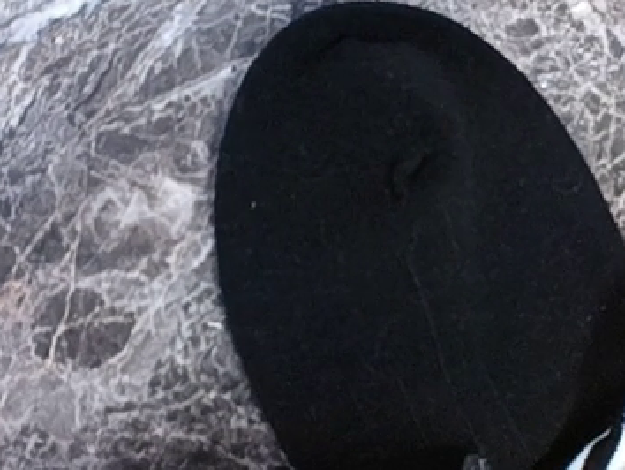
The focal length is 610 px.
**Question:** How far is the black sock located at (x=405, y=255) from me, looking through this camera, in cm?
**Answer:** The camera is separated from the black sock located at (x=405, y=255) by 10.7 centimeters.

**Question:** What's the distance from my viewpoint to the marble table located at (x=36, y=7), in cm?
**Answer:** The camera is separated from the marble table located at (x=36, y=7) by 11.3 centimeters.

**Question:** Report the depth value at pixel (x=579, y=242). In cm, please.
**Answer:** The camera sees pixel (x=579, y=242) at a depth of 10.9 centimeters.

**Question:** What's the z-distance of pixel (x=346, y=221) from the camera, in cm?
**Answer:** The z-distance from the camera to pixel (x=346, y=221) is 10.8 centimeters.

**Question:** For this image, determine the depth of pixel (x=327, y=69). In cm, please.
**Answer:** The depth at pixel (x=327, y=69) is 11.2 centimeters.

